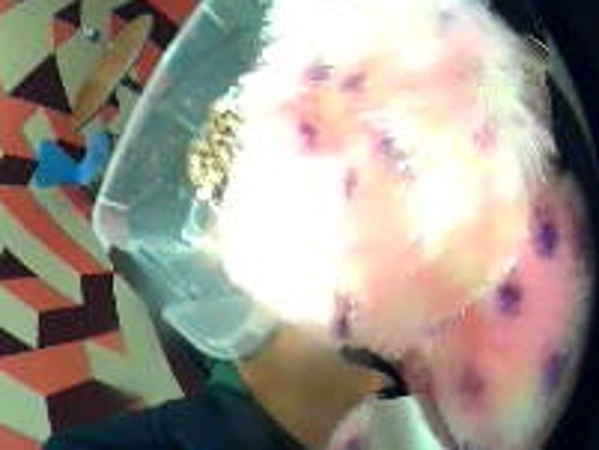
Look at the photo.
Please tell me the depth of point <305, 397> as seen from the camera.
27.4 cm
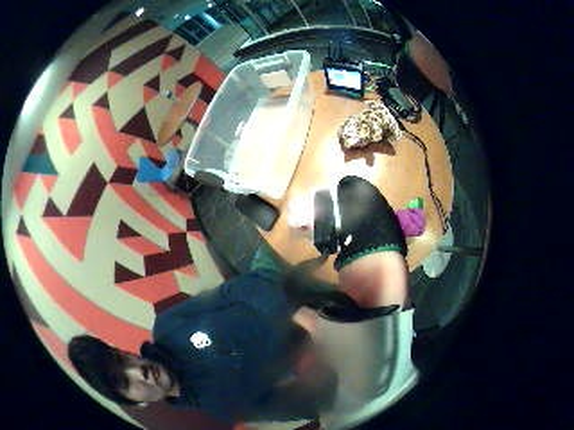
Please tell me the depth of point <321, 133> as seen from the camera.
35.9 cm
